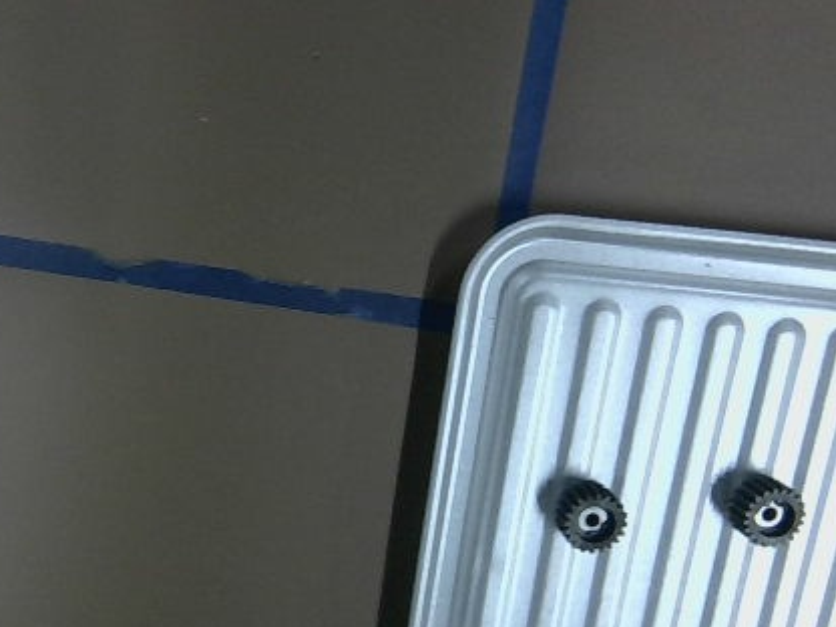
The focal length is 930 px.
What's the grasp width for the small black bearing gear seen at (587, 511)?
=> Roughly 2.3 centimetres
